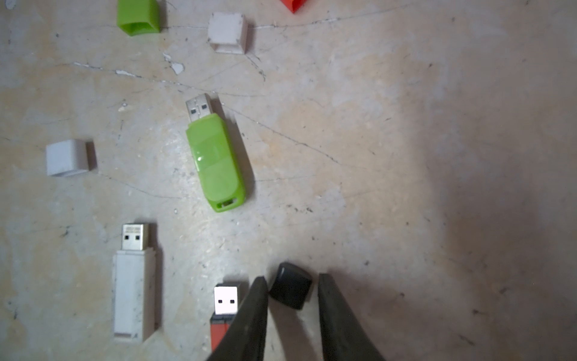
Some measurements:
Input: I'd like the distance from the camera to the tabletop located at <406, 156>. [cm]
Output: 9.9 centimetres
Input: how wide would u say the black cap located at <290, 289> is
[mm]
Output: 17 millimetres
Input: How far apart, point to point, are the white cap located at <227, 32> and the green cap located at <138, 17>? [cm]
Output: 5.0 centimetres
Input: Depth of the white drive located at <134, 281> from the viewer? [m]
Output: 0.100 metres
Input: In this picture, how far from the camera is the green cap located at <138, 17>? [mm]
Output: 106 millimetres
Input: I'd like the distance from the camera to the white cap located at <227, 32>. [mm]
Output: 102 millimetres
